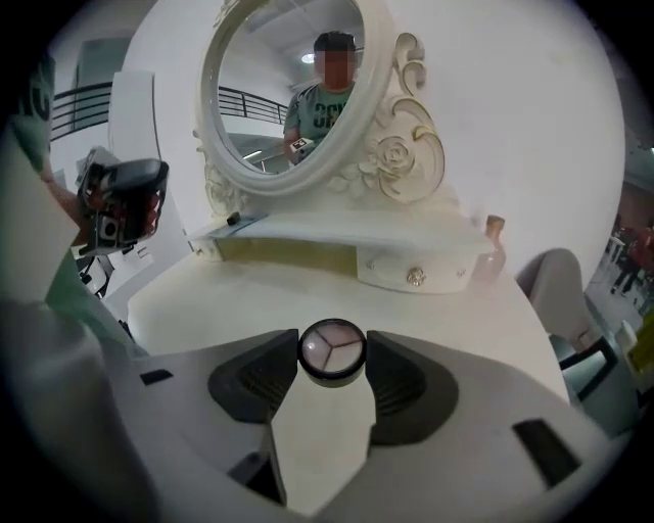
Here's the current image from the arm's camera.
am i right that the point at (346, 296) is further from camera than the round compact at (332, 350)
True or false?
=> True.
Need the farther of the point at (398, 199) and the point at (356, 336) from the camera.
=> The point at (398, 199).
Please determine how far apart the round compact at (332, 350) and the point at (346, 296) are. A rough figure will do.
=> Approximately 147 mm.
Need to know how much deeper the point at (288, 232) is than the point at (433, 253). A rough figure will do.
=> Approximately 82 mm.
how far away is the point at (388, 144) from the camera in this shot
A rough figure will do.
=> Approximately 208 mm.
